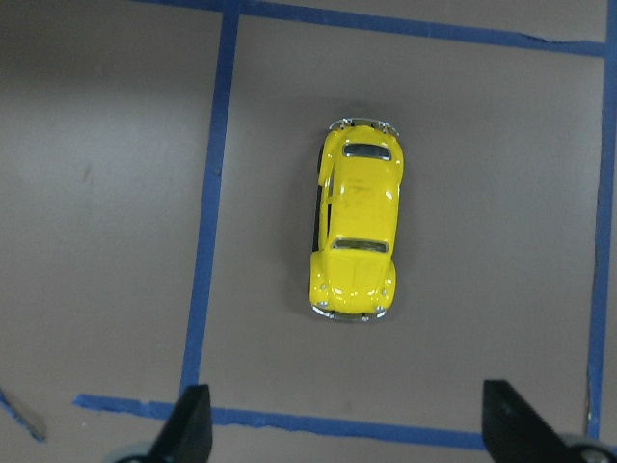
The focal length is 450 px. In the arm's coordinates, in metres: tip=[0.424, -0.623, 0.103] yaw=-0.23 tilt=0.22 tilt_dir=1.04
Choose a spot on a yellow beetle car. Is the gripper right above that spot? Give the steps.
Yellow beetle car: at (355, 231)
Going straight down, the gripper lands at: (320, 346)
Gap right in the picture ~ 0.017 m
Gap up in the picture ~ 0.065 m
Picture right, in the arm's axes = (cos(yaw), sin(yaw)) = (cos(-0.23), sin(-0.23)) = (0.974, -0.228)
Picture up, in the arm's axes = (-sin(yaw), cos(yaw)) = (0.228, 0.974)
Move = gap right * picture right + gap up * picture up = 0.017 * (0.974, -0.228) + 0.065 * (0.228, 0.974) = (0.031, 0.059) m
Target = tip + move = (0.424, -0.623) + (0.031, 0.059) = (0.455, -0.564) m
Distance to move = sqrt(0.031**2 + 0.059**2) = 0.067 m
Lined up (within 0.02 m)? 0.067 >= 0.02, so no
